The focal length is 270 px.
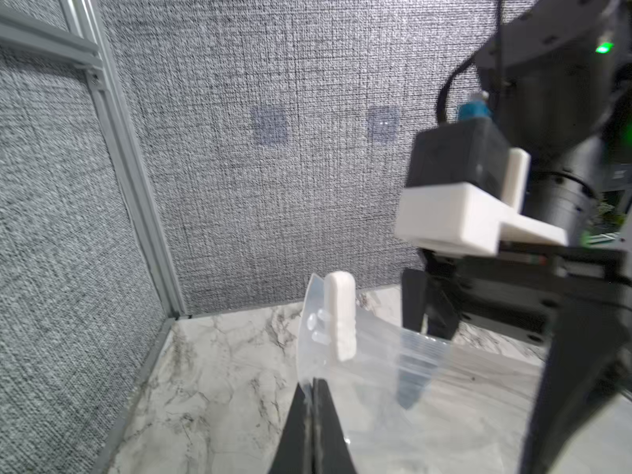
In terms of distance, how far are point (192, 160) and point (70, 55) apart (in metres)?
0.205

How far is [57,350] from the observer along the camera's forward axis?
0.314 metres

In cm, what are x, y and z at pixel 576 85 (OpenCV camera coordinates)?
(11.7, -6.4, 12.4)

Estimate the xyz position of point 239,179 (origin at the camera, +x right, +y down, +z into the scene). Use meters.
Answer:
(-0.157, -0.111, 0.539)

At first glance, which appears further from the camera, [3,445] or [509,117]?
[3,445]

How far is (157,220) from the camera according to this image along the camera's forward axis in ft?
1.726

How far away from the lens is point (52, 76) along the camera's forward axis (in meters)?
0.347

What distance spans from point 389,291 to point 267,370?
12.56 inches

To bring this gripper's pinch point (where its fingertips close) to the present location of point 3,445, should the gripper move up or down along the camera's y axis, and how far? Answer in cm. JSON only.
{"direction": "down", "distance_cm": 14.1}

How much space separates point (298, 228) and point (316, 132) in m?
0.196

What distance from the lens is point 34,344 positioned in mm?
288

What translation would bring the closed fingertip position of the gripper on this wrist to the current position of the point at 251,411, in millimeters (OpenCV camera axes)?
(-88, 179, 273)

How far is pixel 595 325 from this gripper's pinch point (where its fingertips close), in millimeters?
110

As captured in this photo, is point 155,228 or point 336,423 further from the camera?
point 155,228

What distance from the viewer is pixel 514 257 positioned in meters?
0.132

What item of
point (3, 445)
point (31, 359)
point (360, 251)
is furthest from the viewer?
point (360, 251)

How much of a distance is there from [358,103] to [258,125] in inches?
7.91

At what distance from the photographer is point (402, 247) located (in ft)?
2.238

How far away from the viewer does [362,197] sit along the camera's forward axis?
23.98 inches

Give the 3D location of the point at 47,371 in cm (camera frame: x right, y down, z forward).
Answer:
(-31.8, 14.9, 29.8)

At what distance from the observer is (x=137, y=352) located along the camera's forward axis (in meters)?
0.460

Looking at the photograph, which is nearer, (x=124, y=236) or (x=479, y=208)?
(x=479, y=208)

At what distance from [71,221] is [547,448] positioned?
19.93 inches

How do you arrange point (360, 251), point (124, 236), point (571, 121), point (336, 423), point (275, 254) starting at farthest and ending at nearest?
point (360, 251), point (275, 254), point (124, 236), point (571, 121), point (336, 423)

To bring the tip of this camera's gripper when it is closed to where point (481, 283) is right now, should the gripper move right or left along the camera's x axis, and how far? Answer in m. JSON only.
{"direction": "right", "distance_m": 0.088}

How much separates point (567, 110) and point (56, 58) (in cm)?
52.9

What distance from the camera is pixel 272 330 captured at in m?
0.504
